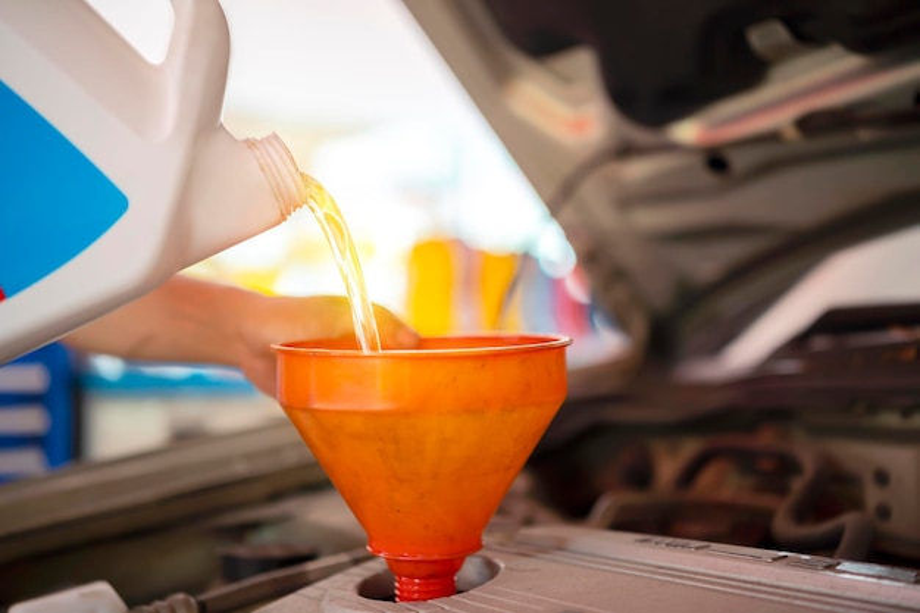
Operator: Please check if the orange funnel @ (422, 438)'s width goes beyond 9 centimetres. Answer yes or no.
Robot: Yes
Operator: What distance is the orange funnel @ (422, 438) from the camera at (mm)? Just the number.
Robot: 590
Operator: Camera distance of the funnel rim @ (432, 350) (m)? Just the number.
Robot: 0.605
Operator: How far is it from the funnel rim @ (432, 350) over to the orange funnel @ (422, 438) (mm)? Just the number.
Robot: 42
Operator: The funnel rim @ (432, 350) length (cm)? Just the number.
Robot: 14.6
